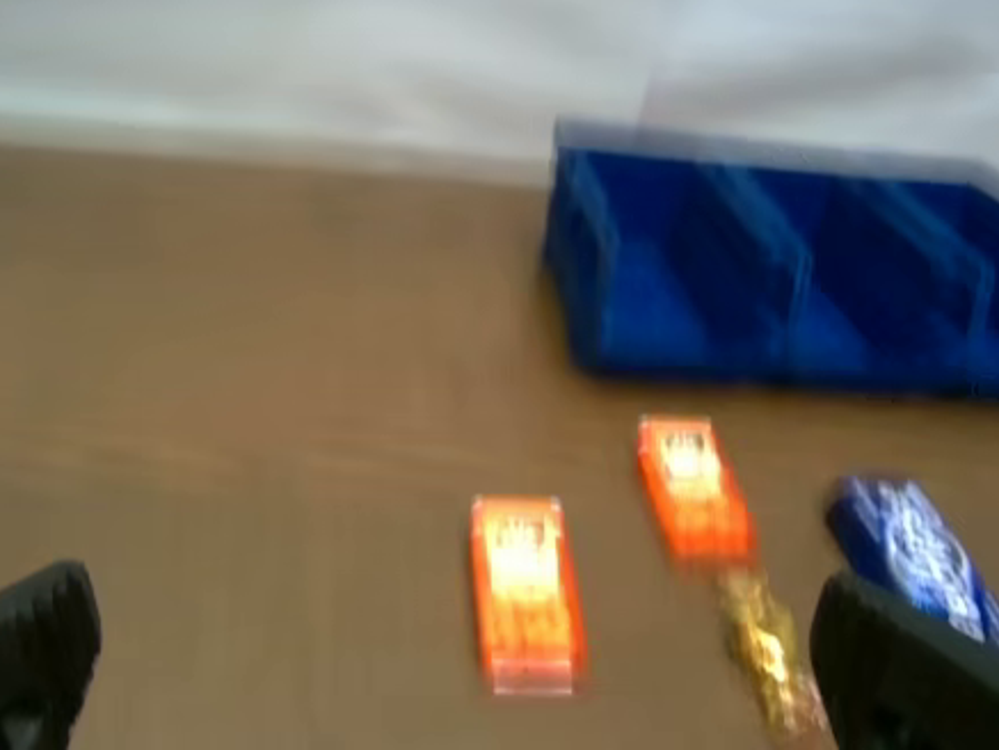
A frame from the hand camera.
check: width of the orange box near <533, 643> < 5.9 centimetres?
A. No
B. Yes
B.
